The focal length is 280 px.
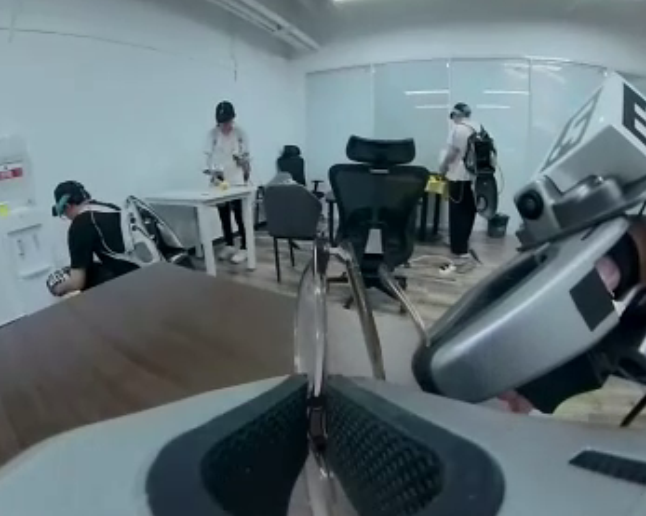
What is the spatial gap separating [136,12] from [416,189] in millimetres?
2881

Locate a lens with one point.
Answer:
[309,334]

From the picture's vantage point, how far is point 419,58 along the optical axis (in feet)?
10.356

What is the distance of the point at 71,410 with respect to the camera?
0.803ft

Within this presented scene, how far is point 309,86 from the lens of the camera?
3942 mm

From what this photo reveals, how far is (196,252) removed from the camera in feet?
9.270

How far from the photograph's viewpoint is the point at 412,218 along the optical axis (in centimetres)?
148.3

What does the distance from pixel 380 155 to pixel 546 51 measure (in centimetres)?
346.1

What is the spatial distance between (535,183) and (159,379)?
431 mm

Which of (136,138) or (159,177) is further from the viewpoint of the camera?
(159,177)

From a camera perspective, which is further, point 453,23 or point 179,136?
point 453,23

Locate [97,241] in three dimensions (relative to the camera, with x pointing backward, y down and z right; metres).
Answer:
(-1.242, -0.072, -1.189)

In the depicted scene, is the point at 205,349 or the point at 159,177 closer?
the point at 205,349

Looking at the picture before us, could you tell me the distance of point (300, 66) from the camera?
3.871 meters

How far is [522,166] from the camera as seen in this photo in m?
3.058

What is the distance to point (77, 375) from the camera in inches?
11.72

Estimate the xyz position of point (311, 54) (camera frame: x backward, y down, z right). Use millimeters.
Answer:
(-3737, -3143, -153)

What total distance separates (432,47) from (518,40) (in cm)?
112.8
